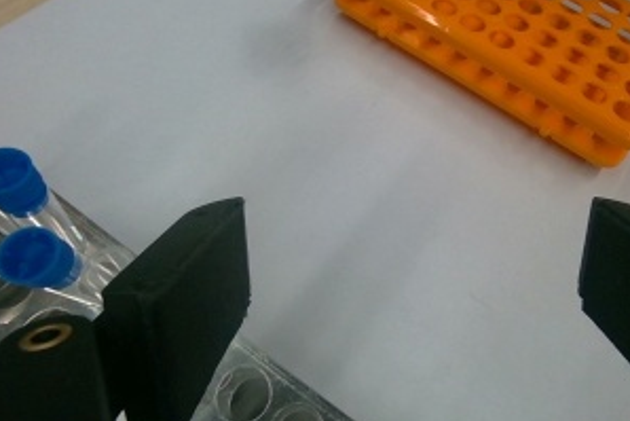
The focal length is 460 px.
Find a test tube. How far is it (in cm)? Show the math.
Position in the image: (39, 263)
Edges: (46, 288), (61, 239)
Span in pixels = sqrt((61 - 46)^2 + (288 - 239)^2) = 51 px
Actual span: about 1.5 cm
Depth = focal length * actual span / span in pixels = 460 * 1.5 / 51 = 13.5 cm
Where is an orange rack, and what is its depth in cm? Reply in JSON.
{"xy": [565, 53], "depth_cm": 30.7}
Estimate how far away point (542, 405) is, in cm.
24.0
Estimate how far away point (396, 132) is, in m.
0.314
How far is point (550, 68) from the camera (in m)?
0.292
